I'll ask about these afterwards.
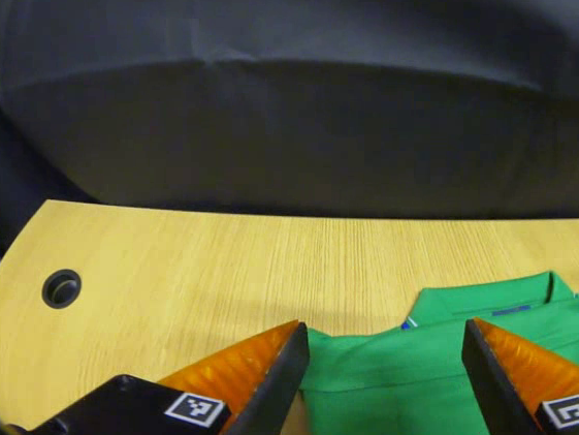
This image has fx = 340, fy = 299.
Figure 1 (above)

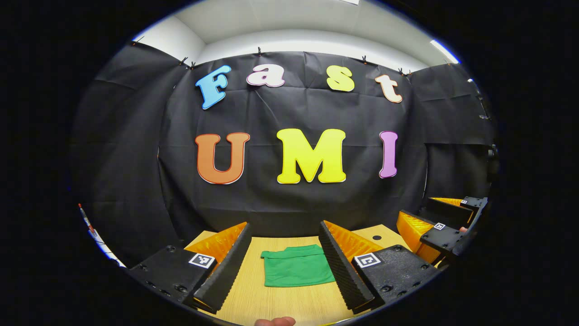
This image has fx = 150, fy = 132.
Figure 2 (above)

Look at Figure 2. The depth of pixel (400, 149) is sixty-seven centimetres.
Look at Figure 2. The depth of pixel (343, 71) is seventy-one centimetres.
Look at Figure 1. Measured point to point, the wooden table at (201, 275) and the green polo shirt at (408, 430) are twenty-two centimetres apart.
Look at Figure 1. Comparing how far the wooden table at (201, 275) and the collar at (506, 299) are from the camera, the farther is the wooden table.
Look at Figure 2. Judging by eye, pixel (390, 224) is sixty-nine centimetres from the camera.
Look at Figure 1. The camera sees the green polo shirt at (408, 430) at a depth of sixteen centimetres.
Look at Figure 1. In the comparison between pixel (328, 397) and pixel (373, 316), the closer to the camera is pixel (328, 397).
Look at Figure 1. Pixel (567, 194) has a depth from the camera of twenty-eight centimetres.
